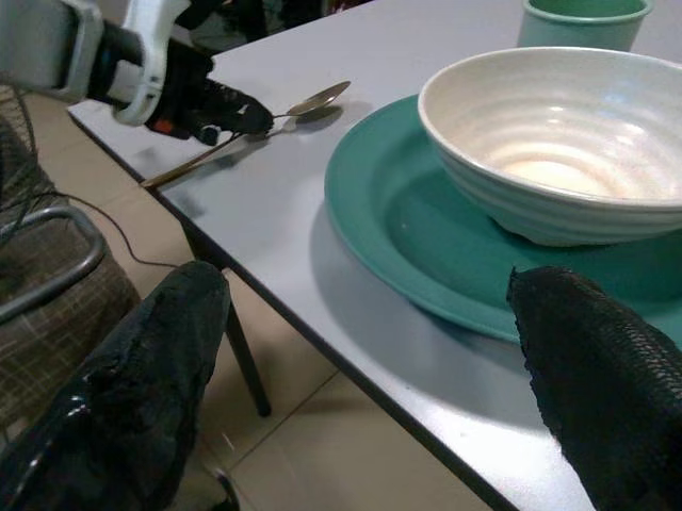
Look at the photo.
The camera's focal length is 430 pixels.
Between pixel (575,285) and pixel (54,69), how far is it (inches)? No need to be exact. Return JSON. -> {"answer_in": 11}
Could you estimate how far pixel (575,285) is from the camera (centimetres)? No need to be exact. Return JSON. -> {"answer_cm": 8}
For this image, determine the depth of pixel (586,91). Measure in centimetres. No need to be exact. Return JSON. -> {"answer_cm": 24}
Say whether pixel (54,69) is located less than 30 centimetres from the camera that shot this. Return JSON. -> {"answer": true}
